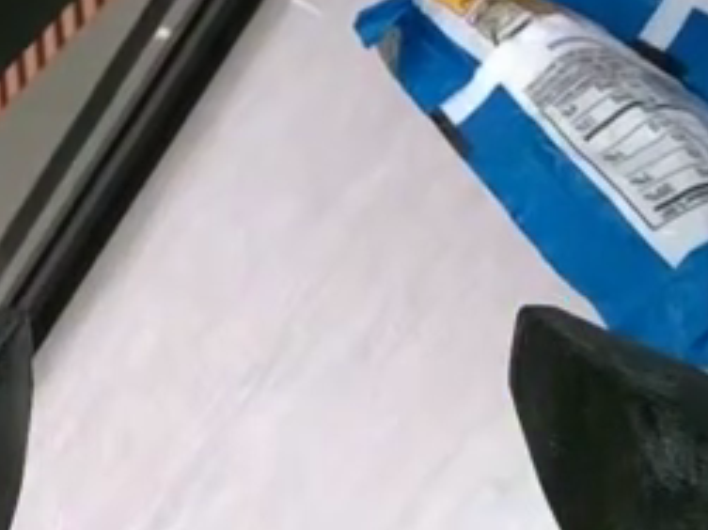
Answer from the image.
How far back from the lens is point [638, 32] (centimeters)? 22.2
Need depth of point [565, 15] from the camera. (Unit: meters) 0.201
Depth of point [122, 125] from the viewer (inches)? 15.9
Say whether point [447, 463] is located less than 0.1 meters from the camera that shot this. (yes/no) no
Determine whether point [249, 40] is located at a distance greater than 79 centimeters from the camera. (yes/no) no
